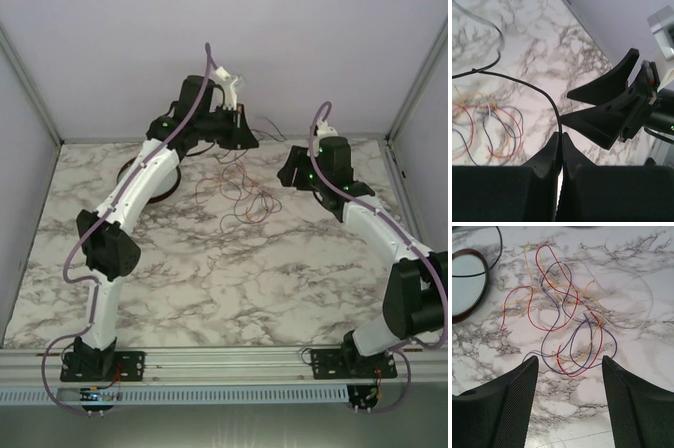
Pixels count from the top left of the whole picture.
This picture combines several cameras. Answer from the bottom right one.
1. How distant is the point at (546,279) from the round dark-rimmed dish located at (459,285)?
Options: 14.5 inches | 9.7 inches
9.7 inches
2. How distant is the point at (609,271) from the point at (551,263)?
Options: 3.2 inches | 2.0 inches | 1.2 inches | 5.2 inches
5.2 inches
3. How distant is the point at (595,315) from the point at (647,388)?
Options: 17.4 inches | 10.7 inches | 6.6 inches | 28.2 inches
10.7 inches
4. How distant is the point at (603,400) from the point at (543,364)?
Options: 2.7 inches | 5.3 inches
5.3 inches
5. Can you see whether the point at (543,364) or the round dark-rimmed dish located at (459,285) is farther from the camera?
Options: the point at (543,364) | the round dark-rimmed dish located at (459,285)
the round dark-rimmed dish located at (459,285)
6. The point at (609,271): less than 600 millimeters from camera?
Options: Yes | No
Yes
